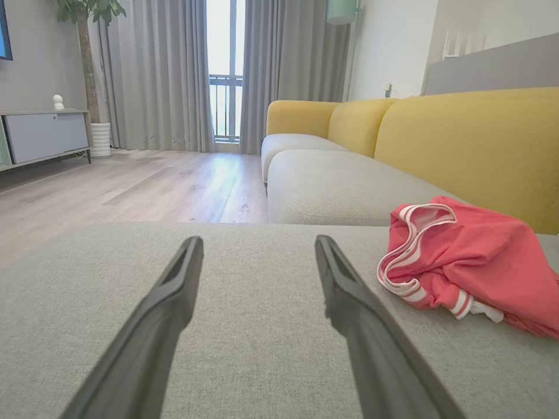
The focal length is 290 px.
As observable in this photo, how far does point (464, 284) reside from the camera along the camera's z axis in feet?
0.934

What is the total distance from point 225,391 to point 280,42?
154.54 inches

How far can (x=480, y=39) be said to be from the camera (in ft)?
5.696

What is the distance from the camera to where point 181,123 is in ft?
12.079

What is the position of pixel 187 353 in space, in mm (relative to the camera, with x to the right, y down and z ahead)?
(-76, 119, 223)

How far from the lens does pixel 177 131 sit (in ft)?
12.158

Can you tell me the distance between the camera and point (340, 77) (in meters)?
3.658

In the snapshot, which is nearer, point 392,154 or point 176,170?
point 392,154

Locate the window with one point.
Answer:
(225,64)

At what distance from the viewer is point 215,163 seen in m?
3.025

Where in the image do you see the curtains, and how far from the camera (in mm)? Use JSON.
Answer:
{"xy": [158, 76], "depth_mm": 3482}

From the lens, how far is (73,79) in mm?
2827

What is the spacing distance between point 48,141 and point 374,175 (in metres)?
2.416

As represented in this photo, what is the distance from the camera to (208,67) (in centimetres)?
354.4

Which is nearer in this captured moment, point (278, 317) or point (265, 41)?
point (278, 317)

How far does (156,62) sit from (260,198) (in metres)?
2.651

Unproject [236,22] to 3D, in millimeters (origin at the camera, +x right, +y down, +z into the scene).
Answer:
(-528, -2296, 3514)

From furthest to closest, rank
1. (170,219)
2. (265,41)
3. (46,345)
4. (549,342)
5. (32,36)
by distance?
(265,41), (32,36), (170,219), (549,342), (46,345)

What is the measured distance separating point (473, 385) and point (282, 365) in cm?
14.9
